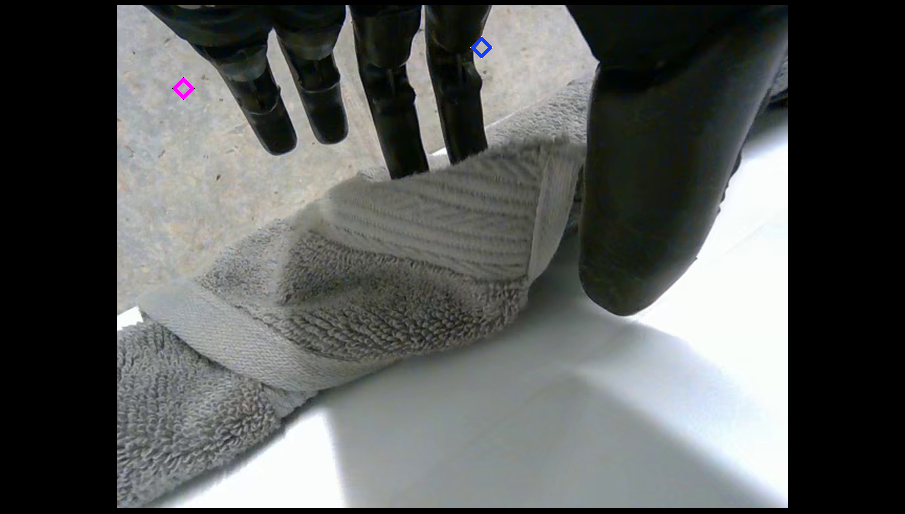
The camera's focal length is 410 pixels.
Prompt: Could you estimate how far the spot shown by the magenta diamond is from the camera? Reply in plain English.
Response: Roughly 19.8 in from the viewpoint.

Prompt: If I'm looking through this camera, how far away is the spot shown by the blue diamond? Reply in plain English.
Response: The camera is 25.2 in from the spot shown by the blue diamond.

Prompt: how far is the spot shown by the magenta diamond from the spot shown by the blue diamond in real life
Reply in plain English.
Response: Approximately 16.5 in.

